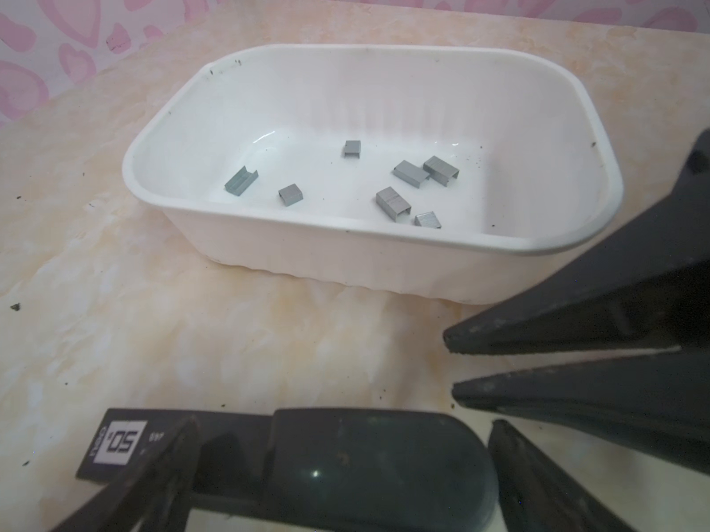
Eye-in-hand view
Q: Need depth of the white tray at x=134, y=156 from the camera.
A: Approx. 157 mm.
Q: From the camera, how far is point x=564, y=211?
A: Approx. 155 mm.
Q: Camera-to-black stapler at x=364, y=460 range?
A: Approx. 79 mm.
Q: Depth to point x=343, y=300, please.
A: Approx. 177 mm.
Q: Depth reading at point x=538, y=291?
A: Approx. 90 mm.
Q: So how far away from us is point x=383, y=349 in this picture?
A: Approx. 161 mm.
